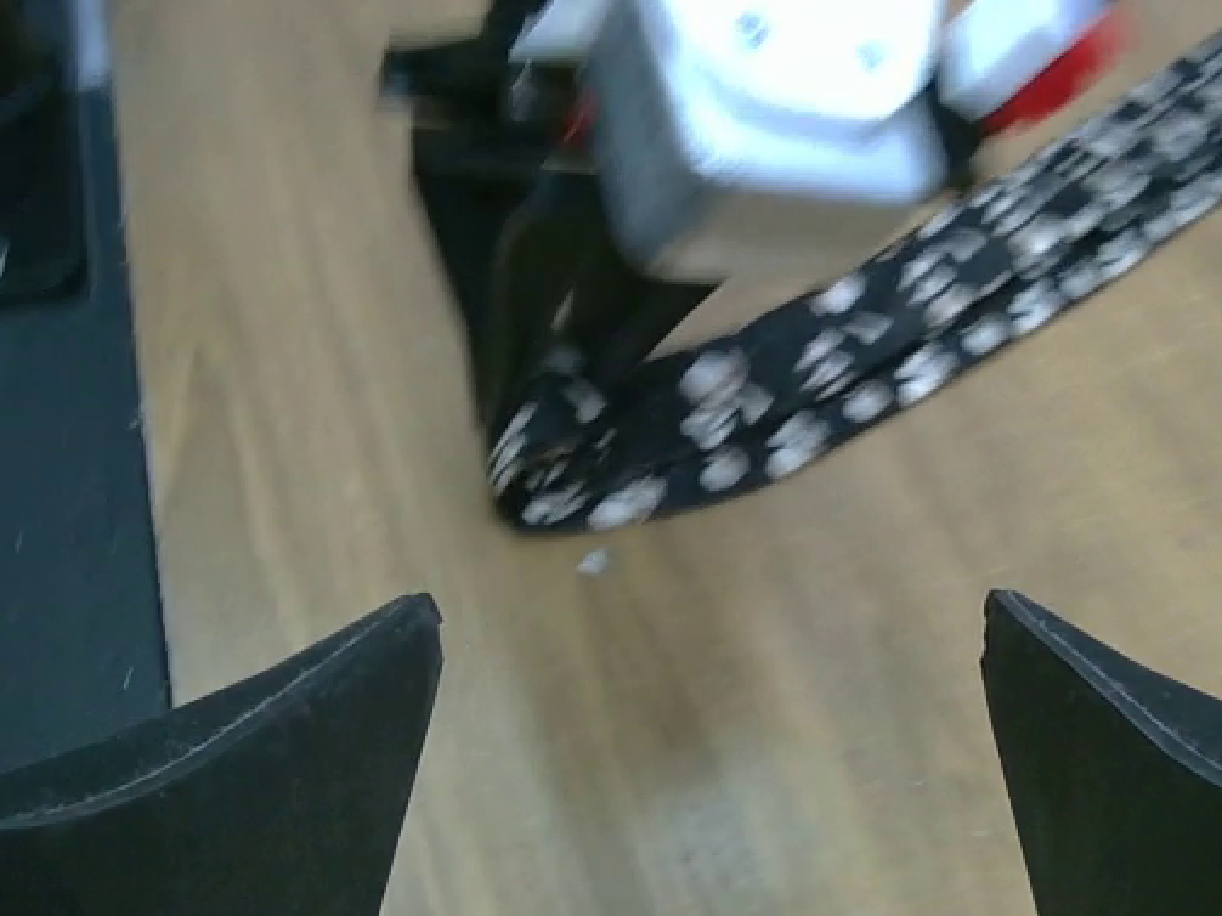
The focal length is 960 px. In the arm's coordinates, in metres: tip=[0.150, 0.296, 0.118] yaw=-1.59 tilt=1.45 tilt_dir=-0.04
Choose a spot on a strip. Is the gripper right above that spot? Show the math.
Strip: at (730, 414)
Spot straight below the gripper: (666, 801)
Gap right in the picture ~ 0.016 m
Gap up in the picture ~ 0.120 m
Picture right, in the arm's axes = (cos(yaw), sin(yaw)) = (cos(-1.59), sin(-1.59)) = (-0.019, -1.000)
Picture up, in the arm's axes = (-sin(yaw), cos(yaw)) = (1.000, -0.019)
Move = gap right * picture right + gap up * picture up = 0.016 * (-0.019, -1.000) + 0.120 * (1.000, -0.019) = (0.120, -0.018) m
New position = tip + move = (0.150, 0.296) + (0.120, -0.018) = (0.270, 0.278) m
Distance to move = sqrt(0.120**2 + (-0.018)**2) = 0.121 m
Lined up (within 0.02 m)? 0.121 >= 0.02, so no
